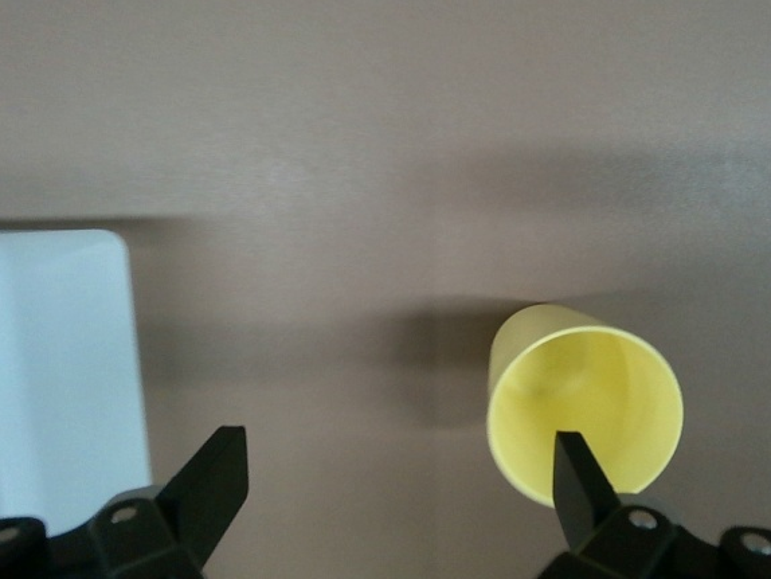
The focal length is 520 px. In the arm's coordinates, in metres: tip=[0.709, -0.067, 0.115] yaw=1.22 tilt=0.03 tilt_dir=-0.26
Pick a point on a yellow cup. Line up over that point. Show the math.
Yellow cup: at (568, 371)
Where the gripper would land: (414, 352)
Error right in the image ≈ 0.083 m
Error up in the image ≈ -0.012 m
Image right, in the arm's axes = (cos(yaw), sin(yaw)) = (cos(1.22), sin(1.22)) = (0.344, 0.939)
Image up, in the arm's axes = (-sin(yaw), cos(yaw)) = (-0.939, 0.344)
Move = error right × image right + error up × image up = 0.083 × (0.344, 0.939) + (-0.012) × (-0.939, 0.344) = (0.040, 0.074) m
Goal = tip + move = (0.709, -0.067) + (0.040, 0.074) = (0.749, 0.007) m
Distance to move = √(0.040² + 0.074²) = 0.084 m
Already lined up (within 0.02 m)? 0.084 ≥ 0.02, so no
